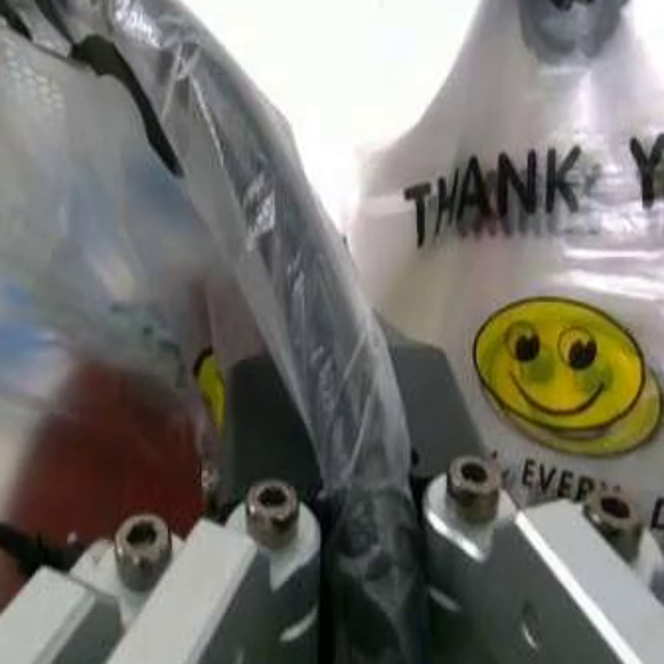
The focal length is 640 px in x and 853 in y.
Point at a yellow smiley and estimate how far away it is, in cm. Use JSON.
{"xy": [562, 368], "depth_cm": 38.4}
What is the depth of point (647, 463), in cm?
34.7
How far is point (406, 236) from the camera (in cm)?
38.7
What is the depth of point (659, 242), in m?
0.337
